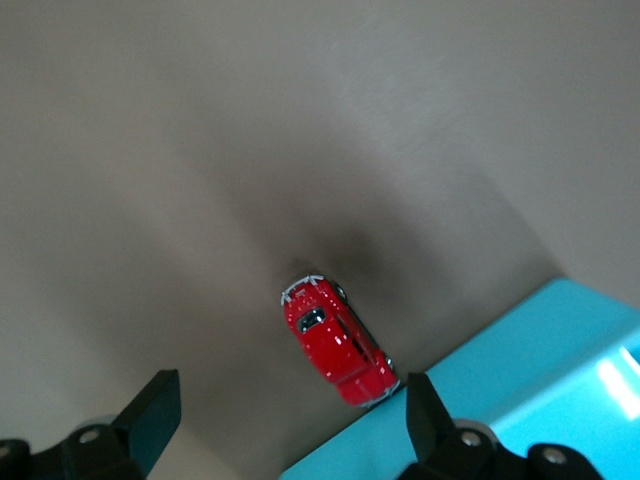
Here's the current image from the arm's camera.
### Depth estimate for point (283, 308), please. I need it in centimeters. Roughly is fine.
31 centimeters.

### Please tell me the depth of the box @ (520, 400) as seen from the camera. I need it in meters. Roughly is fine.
0.21 meters.

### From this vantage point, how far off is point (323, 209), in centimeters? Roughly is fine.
29 centimeters.

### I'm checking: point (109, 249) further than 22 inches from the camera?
No.

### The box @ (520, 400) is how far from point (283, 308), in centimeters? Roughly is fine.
18 centimeters.

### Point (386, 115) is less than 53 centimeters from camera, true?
Yes.

